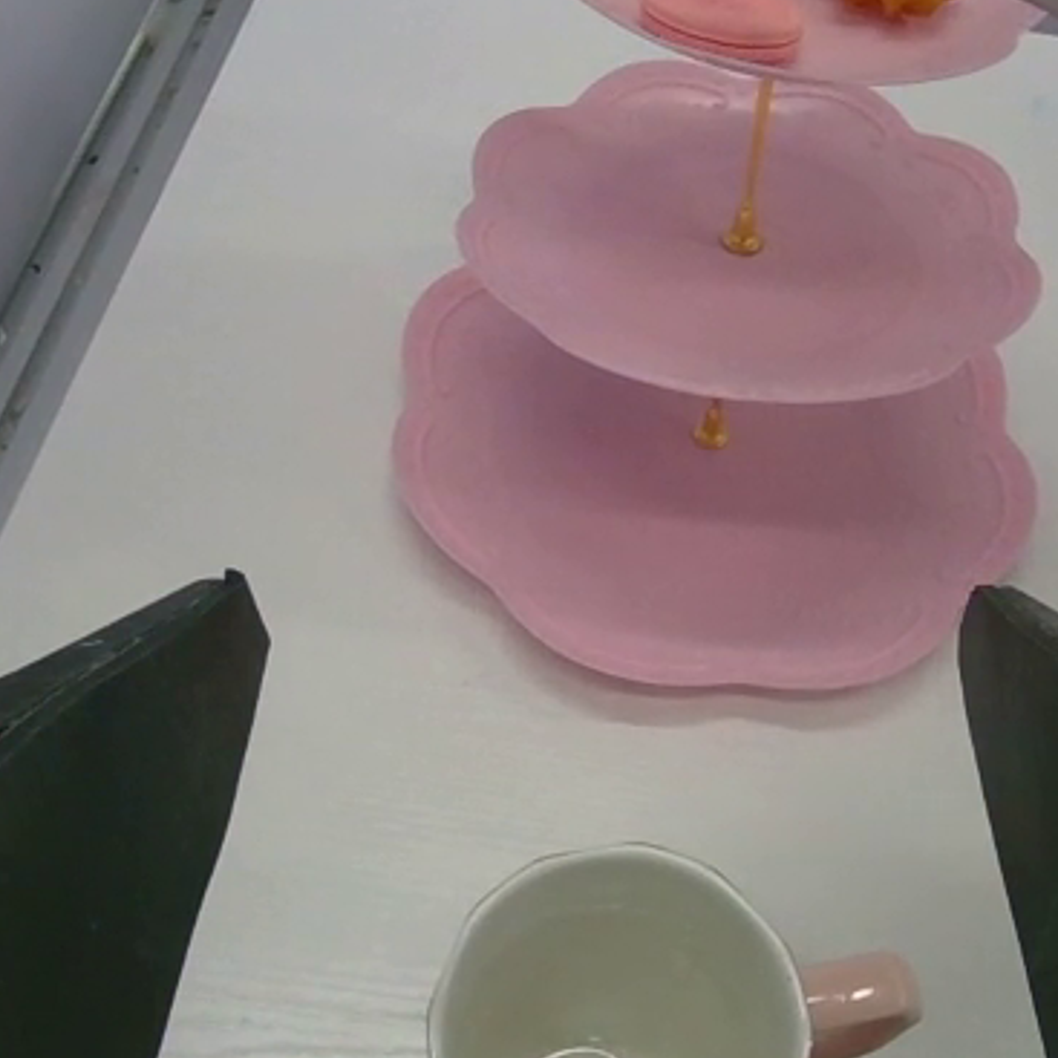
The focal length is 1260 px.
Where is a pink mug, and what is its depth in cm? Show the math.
Pixel: (632, 1013)
Opposite edges: (436, 993), (918, 993)
Size in pixels = 918 − 436 = 482 px
Physical size ≈ 11.5 cm
Distance = focal length × physical size / size in pixels = 1260 × 11.5 / 482 = 30.1 cm
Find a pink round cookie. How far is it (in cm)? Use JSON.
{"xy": [710, 10], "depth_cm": 33.5}
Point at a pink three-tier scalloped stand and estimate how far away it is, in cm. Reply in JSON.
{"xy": [750, 552], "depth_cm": 48.4}
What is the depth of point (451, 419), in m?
0.50
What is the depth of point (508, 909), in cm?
28.7
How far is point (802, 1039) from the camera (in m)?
0.27
